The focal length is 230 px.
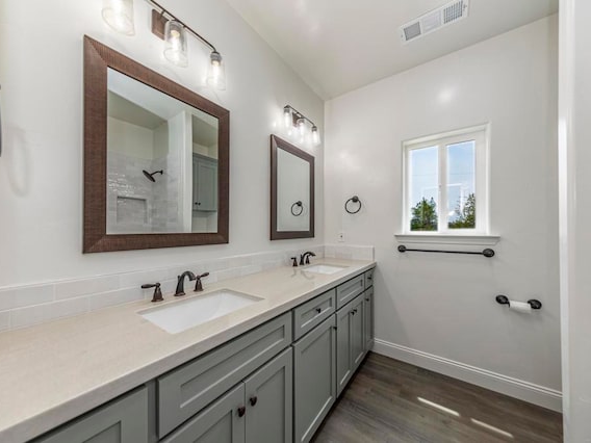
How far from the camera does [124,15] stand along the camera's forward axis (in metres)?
1.02

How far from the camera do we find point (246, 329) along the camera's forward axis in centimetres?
85

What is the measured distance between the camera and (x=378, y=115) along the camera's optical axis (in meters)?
2.34

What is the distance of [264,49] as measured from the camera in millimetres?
1848

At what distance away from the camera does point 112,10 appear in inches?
39.4

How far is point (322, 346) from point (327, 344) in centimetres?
7

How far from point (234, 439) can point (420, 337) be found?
72.5 inches

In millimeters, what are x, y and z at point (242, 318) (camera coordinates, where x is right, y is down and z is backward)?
(-195, 360, -866)

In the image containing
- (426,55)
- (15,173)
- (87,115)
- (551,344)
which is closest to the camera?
(15,173)

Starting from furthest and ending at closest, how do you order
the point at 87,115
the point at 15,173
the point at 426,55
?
the point at 426,55 > the point at 87,115 > the point at 15,173

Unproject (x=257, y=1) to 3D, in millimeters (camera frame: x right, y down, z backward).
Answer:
(-251, -1442, -1534)

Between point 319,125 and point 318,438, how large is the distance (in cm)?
265

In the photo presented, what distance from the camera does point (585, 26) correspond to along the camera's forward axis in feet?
2.78

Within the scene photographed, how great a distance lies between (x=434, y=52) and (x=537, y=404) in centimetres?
275

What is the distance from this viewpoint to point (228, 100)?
1.55m

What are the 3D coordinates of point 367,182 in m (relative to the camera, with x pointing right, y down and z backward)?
(0.73, -0.39, -2.37)

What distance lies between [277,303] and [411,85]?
7.48 feet

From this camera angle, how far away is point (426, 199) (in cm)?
216

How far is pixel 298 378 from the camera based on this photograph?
1.14m

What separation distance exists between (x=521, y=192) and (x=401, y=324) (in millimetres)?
1410

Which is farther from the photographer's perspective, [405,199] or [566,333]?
[405,199]

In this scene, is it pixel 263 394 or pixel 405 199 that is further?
pixel 405 199

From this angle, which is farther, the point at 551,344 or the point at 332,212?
the point at 332,212
